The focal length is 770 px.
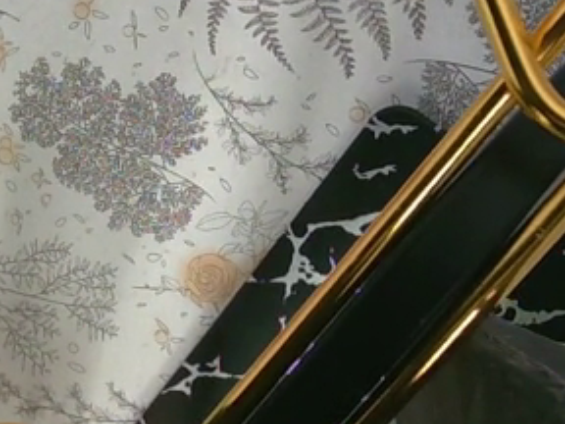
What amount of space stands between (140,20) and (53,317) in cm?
17.7

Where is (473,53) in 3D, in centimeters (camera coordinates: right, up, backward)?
(8.9, 7.5, -37.9)

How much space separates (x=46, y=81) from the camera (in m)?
0.424

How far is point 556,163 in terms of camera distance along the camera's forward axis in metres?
0.120

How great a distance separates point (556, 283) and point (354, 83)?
0.130 m

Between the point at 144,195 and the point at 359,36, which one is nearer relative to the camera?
the point at 359,36

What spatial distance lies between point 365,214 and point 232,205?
7.4 cm

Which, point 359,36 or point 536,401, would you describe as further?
point 359,36

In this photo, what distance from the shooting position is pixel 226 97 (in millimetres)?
404

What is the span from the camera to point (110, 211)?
422 millimetres

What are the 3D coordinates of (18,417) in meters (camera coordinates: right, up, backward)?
(-0.157, -0.123, -0.445)

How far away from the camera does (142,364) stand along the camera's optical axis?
426 millimetres

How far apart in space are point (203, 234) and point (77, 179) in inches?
3.16

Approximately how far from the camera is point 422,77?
385mm

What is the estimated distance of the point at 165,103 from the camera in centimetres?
41.1

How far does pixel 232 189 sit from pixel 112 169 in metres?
0.070

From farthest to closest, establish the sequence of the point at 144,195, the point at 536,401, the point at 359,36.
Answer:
the point at 144,195 → the point at 359,36 → the point at 536,401

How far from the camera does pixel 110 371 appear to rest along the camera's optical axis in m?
0.430

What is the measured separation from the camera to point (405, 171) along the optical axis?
36.9 cm

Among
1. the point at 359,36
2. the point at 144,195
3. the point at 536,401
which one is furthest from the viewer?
the point at 144,195

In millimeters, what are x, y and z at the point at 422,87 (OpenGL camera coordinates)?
(66, 61, -385)

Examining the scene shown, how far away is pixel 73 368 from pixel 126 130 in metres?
0.141
